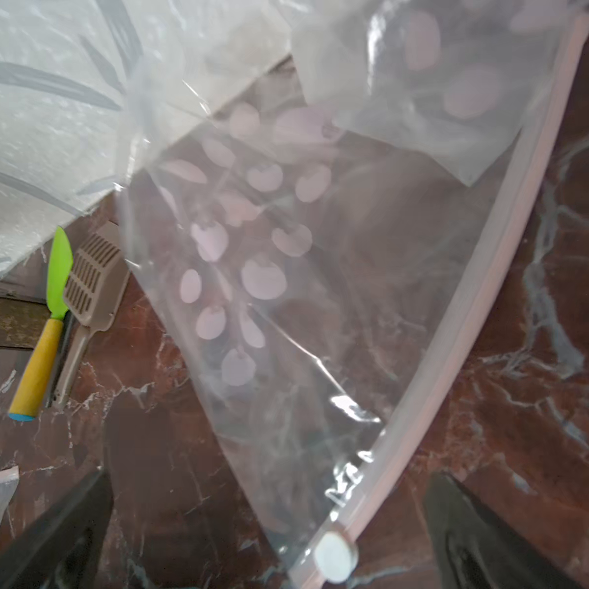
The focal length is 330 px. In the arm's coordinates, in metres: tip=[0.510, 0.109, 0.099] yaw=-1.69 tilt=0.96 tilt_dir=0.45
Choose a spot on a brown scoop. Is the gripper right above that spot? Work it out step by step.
Brown scoop: pixel (94, 289)
Spot straight below the gripper: (372, 454)
Gap right in the picture ≈ -0.251 m
Gap up in the picture ≈ 0.120 m
Picture right, in the arm's axes = (cos(yaw), sin(yaw)) = (cos(-1.69), sin(-1.69)) = (-0.119, -0.993)
Picture up, in the arm's axes = (-sin(yaw), cos(yaw)) = (0.993, -0.119)
Move = gap right × picture right + gap up × picture up = -0.251 × (-0.119, -0.993) + 0.120 × (0.993, -0.119) = (0.149, 0.235) m
New position = tip + move = (0.510, 0.109) + (0.149, 0.235) = (0.659, 0.344) m
Length of the move = √(0.149² + 0.235²) = 0.278 m
Lined up (within 0.02 m)? 0.278 ≥ 0.02, so no
